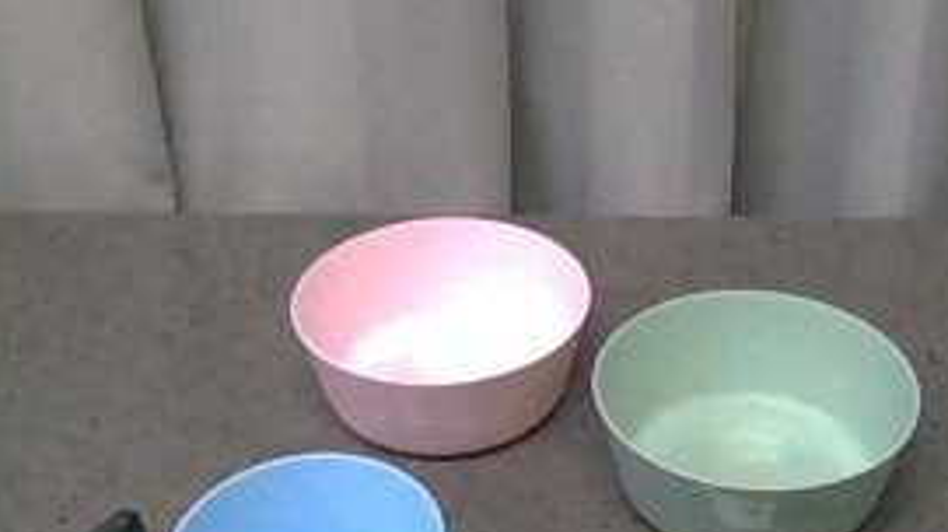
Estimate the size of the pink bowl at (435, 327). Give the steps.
True span ≈ 11.3 cm
Edges: (299, 336), (575, 336)
Apparent span = 575 − 299 = 276 px
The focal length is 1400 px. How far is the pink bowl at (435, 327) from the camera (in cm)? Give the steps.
Distance = focal length × true span / apparent span = 1400 × 11.3 / 276 = 57.3 cm
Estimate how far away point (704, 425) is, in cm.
55.7
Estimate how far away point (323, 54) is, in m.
0.675
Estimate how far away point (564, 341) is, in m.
0.536
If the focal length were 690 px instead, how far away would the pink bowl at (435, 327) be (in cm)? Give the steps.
Distance = focal length × true span / apparent span = 690 × 11.3 / 276 = 28.3 cm
